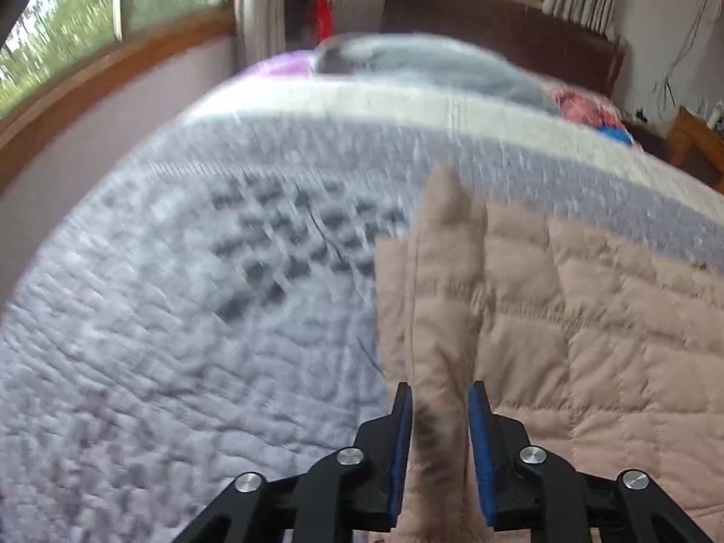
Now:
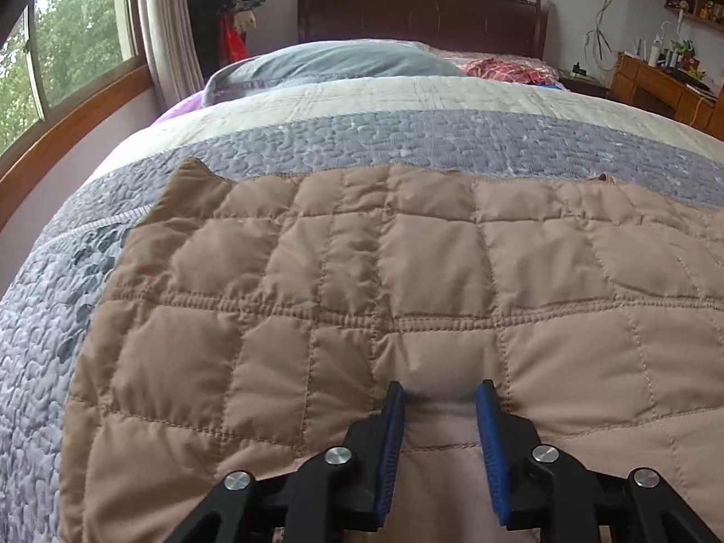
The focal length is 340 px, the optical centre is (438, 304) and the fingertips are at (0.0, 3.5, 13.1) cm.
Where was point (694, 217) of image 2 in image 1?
out of view
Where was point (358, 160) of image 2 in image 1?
[544, 200]
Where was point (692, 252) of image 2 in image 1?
out of view
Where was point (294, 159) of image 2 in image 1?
[484, 178]
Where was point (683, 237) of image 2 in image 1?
out of view
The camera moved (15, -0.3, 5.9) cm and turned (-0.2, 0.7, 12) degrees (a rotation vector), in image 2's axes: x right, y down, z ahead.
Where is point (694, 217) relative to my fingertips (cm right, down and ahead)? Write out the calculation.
Match in image 1: out of view, so can't triangulate
Estimated depth ≈ 19.9 cm
Right of the camera ≈ 19.5 cm
Down from the camera ≈ -6.6 cm
From the fingertips = (right, down, depth) − fingertips = (19.5, -6.6, 19.9) − (0.0, 3.5, 13.1) = (19.5, -10.1, 6.8) cm
If I closed now, would that point be between the fingertips? no
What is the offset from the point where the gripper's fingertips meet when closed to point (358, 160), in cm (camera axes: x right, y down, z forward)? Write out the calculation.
Match in image 1: (544, 200)
Lens distortion: too large to triangulate
Estimated depth ≈ 27.3 cm
Right of the camera ≈ -7.0 cm
Down from the camera ≈ -12.6 cm
From the fingertips = (right, down, depth) − fingertips = (-7.0, -12.6, 27.3) − (0.0, 3.5, 13.1) = (-7.0, -16.1, 14.2) cm
If I closed now, would that point be between the fingertips? no
